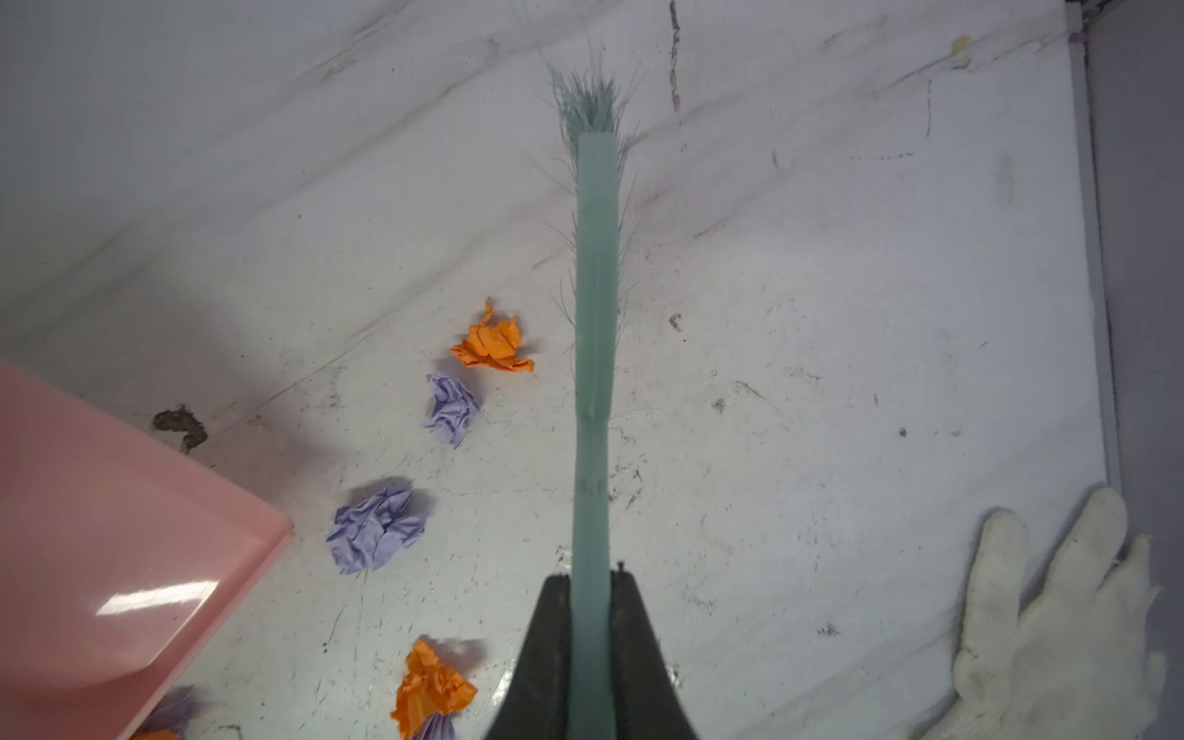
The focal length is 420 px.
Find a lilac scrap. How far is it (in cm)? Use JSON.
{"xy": [375, 528], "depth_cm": 23.1}
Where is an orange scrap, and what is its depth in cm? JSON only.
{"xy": [493, 347], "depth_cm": 25.0}
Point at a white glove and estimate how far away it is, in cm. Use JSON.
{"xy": [1056, 614], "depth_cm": 25.6}
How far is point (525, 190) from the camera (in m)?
0.26
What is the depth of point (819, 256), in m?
0.27
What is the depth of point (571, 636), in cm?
7.8
